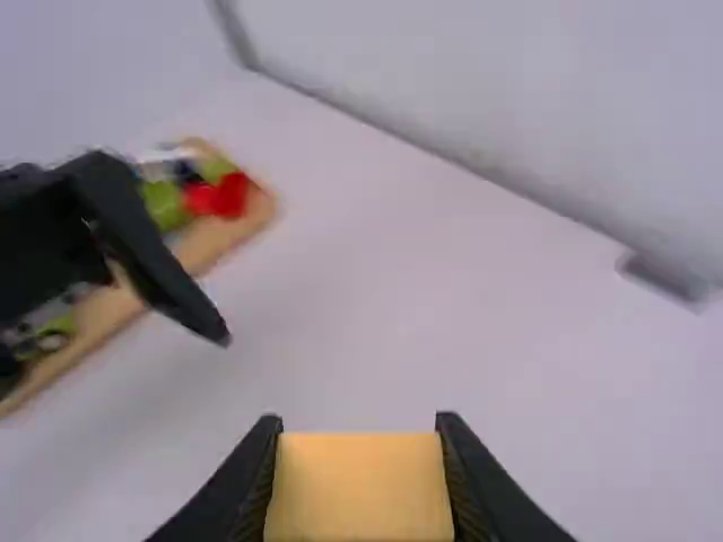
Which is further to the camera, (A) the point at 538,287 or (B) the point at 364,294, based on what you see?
(B) the point at 364,294

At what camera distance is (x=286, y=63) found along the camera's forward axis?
2.373 feet

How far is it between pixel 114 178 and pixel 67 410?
0.355 meters

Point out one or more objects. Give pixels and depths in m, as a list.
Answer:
- yellow block [359, 487]: 0.079 m

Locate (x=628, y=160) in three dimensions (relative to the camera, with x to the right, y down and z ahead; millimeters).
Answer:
(221, -96, 366)

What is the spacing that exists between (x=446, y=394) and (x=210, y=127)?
567 mm

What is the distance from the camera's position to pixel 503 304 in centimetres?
38.1

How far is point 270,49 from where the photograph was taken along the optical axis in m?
0.738

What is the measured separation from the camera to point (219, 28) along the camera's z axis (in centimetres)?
74.7

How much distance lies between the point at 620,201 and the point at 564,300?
112 mm

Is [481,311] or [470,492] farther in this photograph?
[481,311]

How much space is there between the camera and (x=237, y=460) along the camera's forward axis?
0.071 metres

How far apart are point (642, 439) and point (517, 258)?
0.177m

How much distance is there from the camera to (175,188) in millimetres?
529

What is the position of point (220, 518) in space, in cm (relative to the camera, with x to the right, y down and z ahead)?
(-1.8, 3.1, 5.6)

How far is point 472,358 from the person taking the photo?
35.7 centimetres

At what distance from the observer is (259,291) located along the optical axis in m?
0.454

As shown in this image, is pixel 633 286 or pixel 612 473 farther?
pixel 633 286
